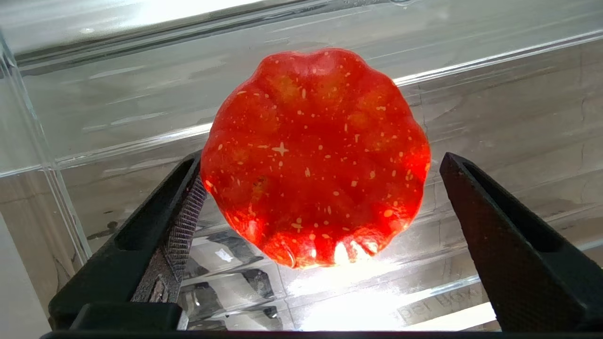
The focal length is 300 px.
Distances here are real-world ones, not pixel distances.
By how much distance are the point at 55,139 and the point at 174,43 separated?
0.103m

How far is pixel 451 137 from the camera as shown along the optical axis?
0.239m

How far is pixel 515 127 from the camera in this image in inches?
9.53

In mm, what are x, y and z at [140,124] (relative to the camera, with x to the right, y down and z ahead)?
(-111, -32, 207)

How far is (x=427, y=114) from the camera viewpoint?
233mm

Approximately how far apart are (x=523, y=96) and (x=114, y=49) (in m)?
0.301

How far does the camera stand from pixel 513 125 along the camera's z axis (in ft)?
0.793

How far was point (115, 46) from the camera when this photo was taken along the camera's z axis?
0.643 feet

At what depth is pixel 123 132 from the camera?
206mm

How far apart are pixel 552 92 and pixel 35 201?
39.1cm

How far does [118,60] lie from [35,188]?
4.10 inches

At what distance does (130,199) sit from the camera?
0.213 m

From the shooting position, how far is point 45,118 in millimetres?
199

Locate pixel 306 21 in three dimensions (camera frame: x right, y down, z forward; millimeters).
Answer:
(3, -104, 210)

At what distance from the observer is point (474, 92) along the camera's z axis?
233 mm

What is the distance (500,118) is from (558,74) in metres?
0.055

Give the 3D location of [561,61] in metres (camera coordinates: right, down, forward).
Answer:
(0.201, -0.085, 0.232)

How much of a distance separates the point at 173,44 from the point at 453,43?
0.200 metres
